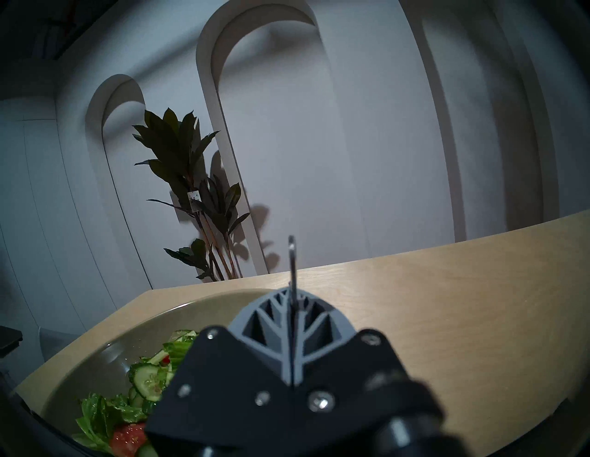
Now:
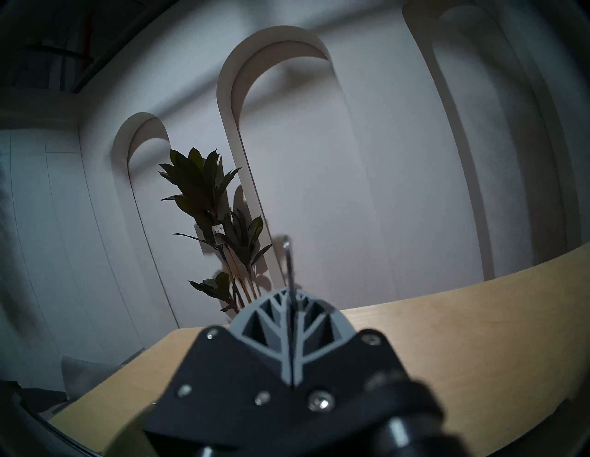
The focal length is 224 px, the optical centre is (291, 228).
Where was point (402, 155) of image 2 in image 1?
[383, 127]
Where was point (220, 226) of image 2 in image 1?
[196, 192]
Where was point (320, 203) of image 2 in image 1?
[300, 173]
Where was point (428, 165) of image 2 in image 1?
[408, 138]
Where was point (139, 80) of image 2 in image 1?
[117, 42]
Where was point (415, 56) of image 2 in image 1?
[403, 28]
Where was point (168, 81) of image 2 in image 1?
[147, 41]
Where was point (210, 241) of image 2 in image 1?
[186, 208]
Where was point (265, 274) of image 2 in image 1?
[242, 243]
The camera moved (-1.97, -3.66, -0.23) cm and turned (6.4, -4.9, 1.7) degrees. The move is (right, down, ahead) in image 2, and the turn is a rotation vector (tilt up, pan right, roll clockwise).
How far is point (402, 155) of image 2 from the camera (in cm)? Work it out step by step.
In image 1: (383, 127)
Lens distortion: small
With the camera's turn undone = (383, 127) rotated by (-6.4, 4.9, -1.7) degrees = (399, 150)
Parallax in y = 150 − 155 = -5 px, too small to triangulate
Depth by eye ≈ 119.9 cm
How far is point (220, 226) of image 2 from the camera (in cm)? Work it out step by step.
In image 1: (196, 192)
Lens distortion: small
With the camera's turn undone = (196, 192) rotated by (-6.4, 4.9, -1.7) degrees = (218, 220)
Parallax in y = 220 − 226 = -6 px, too small to triangulate
Depth by eye ≈ 143.1 cm
